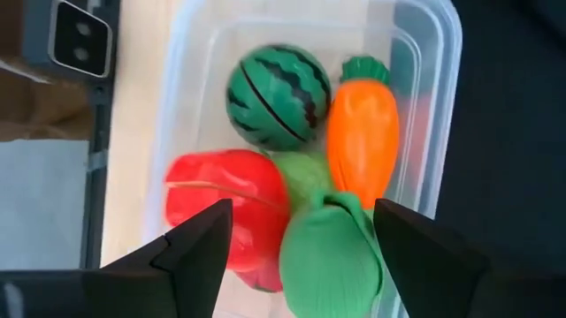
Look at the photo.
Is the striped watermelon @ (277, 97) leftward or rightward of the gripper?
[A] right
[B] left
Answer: [B] left
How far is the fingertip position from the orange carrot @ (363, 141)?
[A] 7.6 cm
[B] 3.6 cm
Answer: [B] 3.6 cm
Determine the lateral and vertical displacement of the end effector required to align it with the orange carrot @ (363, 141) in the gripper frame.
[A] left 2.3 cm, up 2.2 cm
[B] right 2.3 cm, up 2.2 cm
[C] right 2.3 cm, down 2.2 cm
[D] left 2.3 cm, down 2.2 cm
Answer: [B] right 2.3 cm, up 2.2 cm
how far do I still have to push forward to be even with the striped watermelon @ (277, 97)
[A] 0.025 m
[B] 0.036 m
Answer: [B] 0.036 m
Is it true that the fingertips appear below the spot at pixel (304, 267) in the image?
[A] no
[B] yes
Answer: [A] no
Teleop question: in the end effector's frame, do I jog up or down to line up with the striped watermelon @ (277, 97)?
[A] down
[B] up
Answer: [B] up
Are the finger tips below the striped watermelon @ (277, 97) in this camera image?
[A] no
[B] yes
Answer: [B] yes
